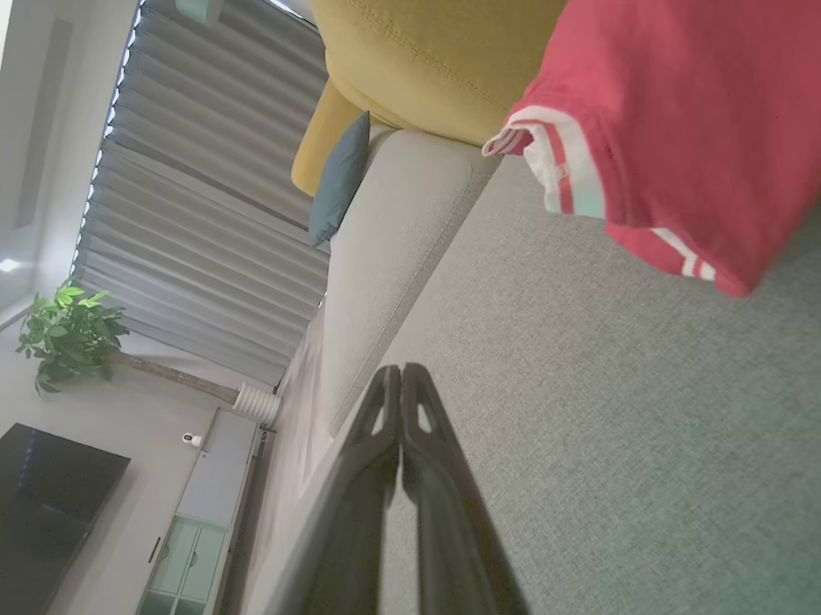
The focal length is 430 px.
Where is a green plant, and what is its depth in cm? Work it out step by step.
Position in the image: (69, 330)
Opposite edges: (31, 358), (121, 311)
Span in the image = sqrt((121 - 31)**2 + (358 - 311)**2) = 102 px
Actual span ~ 72.1 cm
Distance = focal length * actual span / span in the image = 430 * 72.1 / 102 = 304.0 cm
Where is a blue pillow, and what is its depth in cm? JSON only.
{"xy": [341, 181], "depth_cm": 166.9}
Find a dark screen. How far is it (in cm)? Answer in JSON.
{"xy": [2, 511], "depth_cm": 220.7}
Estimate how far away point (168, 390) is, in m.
3.64
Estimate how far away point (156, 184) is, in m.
3.51
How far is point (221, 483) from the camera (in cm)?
276.9
